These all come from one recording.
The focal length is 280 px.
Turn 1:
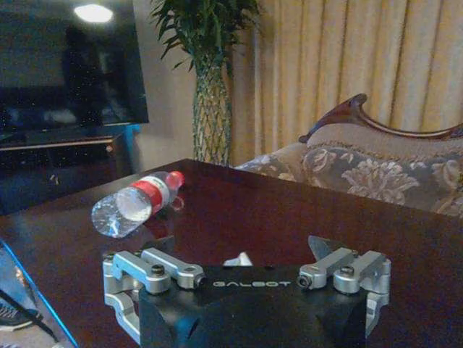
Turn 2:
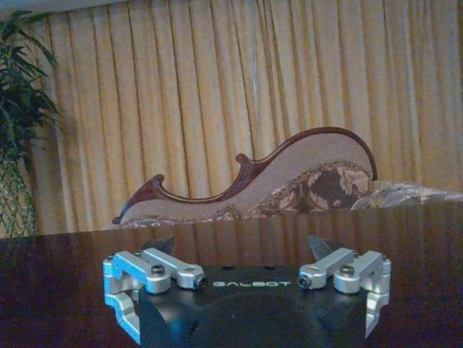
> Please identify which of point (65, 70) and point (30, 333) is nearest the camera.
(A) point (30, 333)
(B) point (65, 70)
(A)
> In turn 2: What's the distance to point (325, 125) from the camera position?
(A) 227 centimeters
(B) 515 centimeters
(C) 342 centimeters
(A)
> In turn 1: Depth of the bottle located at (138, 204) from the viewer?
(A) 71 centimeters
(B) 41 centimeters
(B)
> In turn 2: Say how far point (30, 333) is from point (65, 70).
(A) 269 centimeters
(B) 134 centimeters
(A)
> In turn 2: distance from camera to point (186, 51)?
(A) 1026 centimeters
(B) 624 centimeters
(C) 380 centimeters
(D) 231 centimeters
(D)
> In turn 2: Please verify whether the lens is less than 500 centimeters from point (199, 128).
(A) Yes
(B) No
(A)
